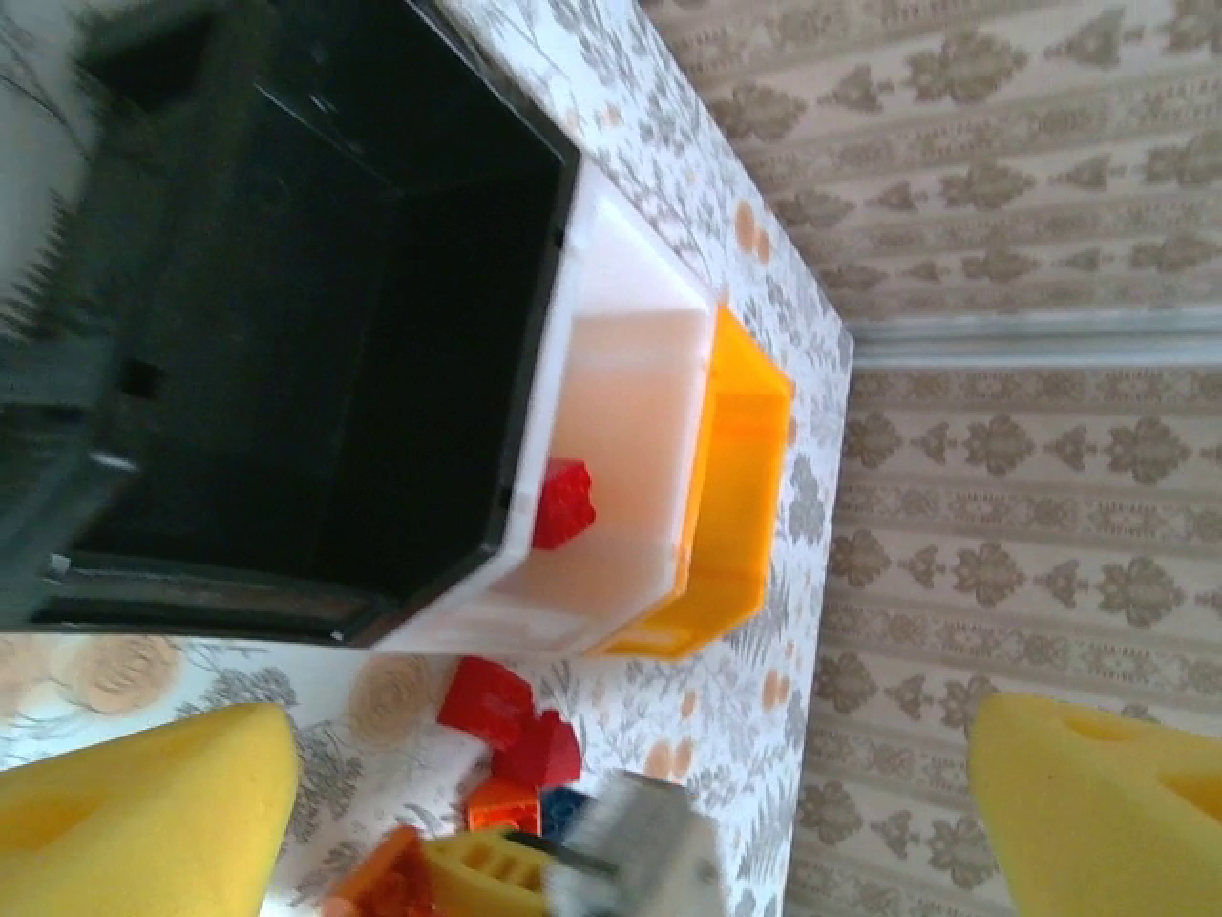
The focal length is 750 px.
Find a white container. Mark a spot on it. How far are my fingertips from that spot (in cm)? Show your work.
Where the fingertips would meet: at (631, 732), depth: about 9.4 cm
White container: at (625, 354), depth: about 36.8 cm
Ahead = object depth - fingertip depth = 36.8 - 9.4 = 27.4 cm
Right of the fingertips: about 0.2 cm
Down from the fingertips: about -8.6 cm
Straight-line distance = sqrt(ahead^2 + right^2 + down^2) = sqrt(27.4^2 + 0.2^2 + (-8.6)^2) = 28.7 cm
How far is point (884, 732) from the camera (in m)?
0.803
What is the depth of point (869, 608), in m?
0.841
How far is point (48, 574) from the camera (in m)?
0.155
